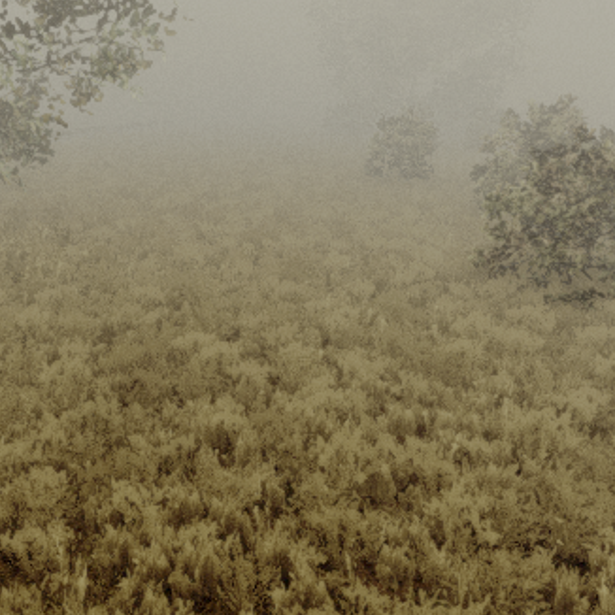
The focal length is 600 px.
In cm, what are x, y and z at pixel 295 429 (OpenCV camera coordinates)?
(-17, 120, 631)

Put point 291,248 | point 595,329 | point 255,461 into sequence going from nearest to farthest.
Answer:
point 255,461
point 595,329
point 291,248

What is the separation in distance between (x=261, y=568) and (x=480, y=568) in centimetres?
162

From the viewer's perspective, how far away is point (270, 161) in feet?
95.3

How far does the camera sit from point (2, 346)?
7.52 metres

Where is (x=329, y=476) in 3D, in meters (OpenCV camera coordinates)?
(0.15, 1.57, 6.03)

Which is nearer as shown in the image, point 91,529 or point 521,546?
point 91,529

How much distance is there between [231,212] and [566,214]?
28.5 ft

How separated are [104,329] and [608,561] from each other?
692 centimetres

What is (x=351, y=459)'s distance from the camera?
5942 millimetres

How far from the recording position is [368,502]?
6.02m

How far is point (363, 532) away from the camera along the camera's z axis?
200 inches

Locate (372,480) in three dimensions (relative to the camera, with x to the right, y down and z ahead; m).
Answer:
(0.57, 1.65, 6.27)

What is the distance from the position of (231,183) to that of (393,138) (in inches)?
272

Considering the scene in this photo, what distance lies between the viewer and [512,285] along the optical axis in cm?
1155

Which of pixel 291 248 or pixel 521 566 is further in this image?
pixel 291 248

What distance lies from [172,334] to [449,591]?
15.7ft

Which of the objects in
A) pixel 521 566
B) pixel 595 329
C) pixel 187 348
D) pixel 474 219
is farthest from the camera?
pixel 474 219

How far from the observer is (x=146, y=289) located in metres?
10.1

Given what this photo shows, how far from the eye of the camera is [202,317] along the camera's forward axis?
9597mm

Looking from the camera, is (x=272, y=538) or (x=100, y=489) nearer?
(x=272, y=538)

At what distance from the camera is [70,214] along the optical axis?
16.9 metres
